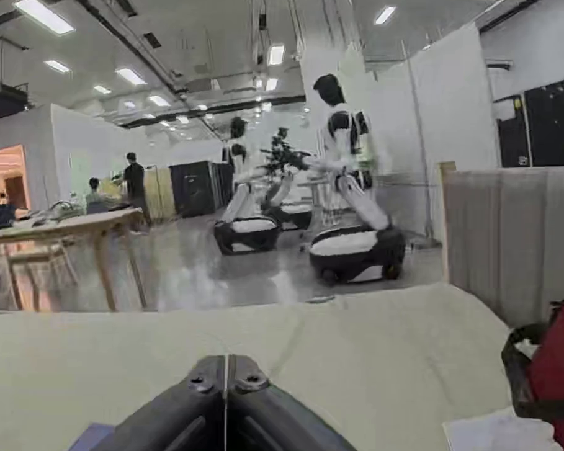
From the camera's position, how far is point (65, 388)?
62.0 cm

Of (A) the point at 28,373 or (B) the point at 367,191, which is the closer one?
(A) the point at 28,373

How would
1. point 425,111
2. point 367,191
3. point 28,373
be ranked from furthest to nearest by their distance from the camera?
1. point 425,111
2. point 367,191
3. point 28,373

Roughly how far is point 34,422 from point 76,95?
923.2 centimetres

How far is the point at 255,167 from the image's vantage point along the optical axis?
385.6cm

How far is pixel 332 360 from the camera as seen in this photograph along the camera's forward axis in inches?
28.05

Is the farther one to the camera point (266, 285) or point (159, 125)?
point (159, 125)

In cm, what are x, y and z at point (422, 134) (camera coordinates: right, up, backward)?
(134.3, 82.7, -310.3)

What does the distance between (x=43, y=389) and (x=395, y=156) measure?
12.260 feet

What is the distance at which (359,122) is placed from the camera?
7.952 feet

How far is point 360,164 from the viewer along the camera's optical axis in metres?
2.619

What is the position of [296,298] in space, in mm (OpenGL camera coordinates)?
(106, -504, -2428)

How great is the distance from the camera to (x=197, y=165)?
8046 mm

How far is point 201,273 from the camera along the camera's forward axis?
11.144 ft

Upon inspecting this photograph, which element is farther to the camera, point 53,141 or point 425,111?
point 53,141

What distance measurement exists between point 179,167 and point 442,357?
800.5 cm

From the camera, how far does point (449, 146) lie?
2.742 m

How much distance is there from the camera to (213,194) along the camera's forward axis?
8.183 meters

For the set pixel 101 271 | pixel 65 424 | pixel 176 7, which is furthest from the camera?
pixel 176 7

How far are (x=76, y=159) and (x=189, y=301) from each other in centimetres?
600.8

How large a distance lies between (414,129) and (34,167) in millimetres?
7045

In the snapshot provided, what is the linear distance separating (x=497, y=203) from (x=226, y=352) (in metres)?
0.722

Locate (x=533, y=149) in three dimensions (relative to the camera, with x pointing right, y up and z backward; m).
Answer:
(3.018, 0.838, -3.486)
